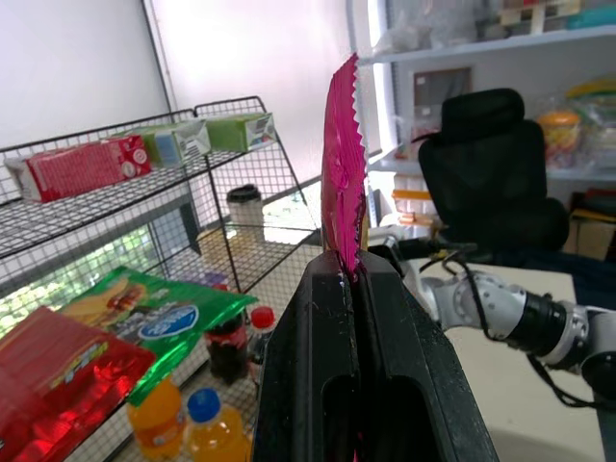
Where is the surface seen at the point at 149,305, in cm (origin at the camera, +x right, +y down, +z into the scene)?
(-15.0, 6.8, 36.1)

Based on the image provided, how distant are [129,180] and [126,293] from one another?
4.54 inches

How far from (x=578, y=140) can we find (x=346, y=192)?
1.496m

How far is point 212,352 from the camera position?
20.26 inches

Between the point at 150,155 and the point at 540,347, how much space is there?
0.446m

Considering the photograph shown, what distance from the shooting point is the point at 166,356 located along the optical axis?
0.961 feet

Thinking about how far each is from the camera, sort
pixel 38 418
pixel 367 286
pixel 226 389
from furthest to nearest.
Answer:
pixel 226 389
pixel 38 418
pixel 367 286

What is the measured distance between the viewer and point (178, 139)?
0.395 m

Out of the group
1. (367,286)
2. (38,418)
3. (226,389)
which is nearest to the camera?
(367,286)

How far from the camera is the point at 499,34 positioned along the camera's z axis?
129.5cm

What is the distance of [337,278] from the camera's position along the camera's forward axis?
76 millimetres

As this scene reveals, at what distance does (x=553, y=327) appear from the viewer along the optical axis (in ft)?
1.212

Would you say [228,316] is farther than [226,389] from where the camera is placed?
No

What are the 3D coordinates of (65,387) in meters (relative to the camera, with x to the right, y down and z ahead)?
(-0.157, 0.100, 0.245)

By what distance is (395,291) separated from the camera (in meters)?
0.074

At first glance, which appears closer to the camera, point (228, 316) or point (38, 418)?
point (38, 418)

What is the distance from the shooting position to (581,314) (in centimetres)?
37.7

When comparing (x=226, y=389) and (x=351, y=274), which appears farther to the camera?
(x=226, y=389)

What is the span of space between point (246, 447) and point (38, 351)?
0.204 meters

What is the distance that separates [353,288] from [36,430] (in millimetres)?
251

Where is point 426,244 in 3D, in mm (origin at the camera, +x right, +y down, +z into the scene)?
(120, 11, 383)

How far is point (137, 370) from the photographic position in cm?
26.2

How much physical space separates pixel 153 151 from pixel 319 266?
0.368 meters
